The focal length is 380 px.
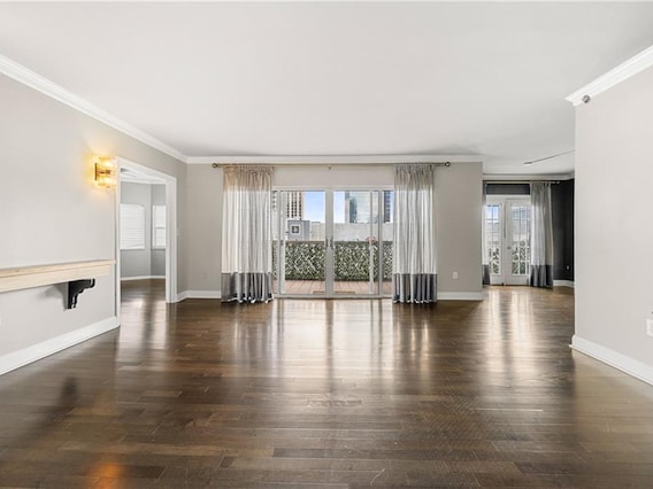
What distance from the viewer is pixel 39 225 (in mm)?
3365

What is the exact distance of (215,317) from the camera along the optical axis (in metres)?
5.17

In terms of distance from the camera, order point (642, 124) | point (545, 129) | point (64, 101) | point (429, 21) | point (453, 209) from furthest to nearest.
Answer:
point (453, 209), point (545, 129), point (64, 101), point (642, 124), point (429, 21)

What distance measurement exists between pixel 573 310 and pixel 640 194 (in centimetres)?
340

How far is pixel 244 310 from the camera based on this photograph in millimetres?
5711

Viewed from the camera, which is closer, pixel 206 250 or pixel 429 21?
pixel 429 21

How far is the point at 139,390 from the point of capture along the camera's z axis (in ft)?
8.72

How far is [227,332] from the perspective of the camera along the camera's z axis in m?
4.35

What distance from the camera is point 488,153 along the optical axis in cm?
636

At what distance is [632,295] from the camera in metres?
3.08

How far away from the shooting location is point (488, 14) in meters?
2.39

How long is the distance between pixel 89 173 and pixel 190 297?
10.5ft

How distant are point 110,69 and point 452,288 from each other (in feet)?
19.1

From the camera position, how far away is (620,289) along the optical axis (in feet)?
10.5

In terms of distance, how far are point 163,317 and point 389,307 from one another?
11.0 feet

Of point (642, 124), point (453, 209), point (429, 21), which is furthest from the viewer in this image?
point (453, 209)

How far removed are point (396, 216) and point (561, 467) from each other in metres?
4.96

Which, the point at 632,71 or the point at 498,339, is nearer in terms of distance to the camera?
the point at 632,71

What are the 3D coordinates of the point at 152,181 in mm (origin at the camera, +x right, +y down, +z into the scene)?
(-4585, -1647, 9787)

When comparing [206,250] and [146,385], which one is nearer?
[146,385]

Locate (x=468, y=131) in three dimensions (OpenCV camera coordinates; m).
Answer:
(1.90, -1.52, 5.05)

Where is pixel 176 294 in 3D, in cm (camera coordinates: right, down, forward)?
(-255, 85, 633)

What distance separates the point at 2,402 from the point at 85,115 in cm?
290
